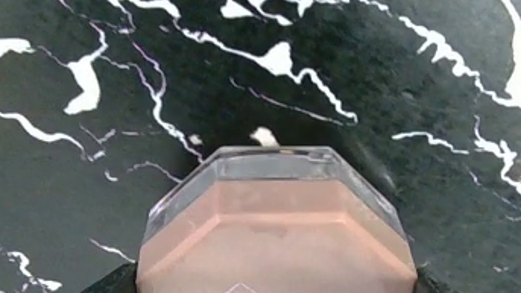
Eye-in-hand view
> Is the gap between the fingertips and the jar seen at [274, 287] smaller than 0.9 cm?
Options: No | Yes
No
